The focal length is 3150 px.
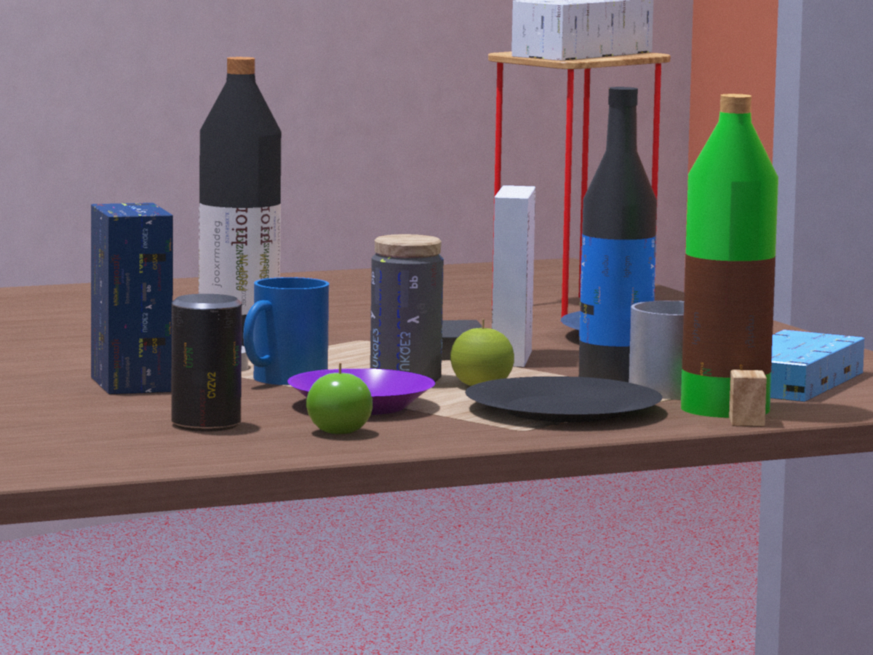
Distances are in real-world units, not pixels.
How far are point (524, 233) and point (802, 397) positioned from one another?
0.349m

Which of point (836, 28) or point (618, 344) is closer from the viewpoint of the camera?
point (618, 344)

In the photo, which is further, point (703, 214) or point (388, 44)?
point (388, 44)

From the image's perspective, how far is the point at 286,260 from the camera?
22.364ft

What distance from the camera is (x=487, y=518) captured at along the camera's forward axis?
670.9 cm

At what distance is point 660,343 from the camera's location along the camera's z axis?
3157 millimetres

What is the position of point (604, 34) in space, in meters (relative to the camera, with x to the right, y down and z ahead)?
(0.192, -0.335, 3.610)

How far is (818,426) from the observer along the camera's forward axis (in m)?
3.045

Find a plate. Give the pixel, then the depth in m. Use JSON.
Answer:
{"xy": [563, 397], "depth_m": 3.141}

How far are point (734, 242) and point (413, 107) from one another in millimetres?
3980

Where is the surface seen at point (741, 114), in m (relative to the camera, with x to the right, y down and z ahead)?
(0.296, -0.206, 3.057)

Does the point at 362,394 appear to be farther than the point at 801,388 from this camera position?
No

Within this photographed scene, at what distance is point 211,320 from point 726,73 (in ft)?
15.238

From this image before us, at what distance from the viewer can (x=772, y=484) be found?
16.374 feet

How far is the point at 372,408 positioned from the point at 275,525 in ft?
11.789

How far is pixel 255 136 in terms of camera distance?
3.352 m

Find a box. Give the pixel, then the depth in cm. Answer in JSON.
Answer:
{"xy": [514, 268], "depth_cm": 330.5}

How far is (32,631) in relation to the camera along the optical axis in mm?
5760

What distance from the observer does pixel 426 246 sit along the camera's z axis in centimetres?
318.2
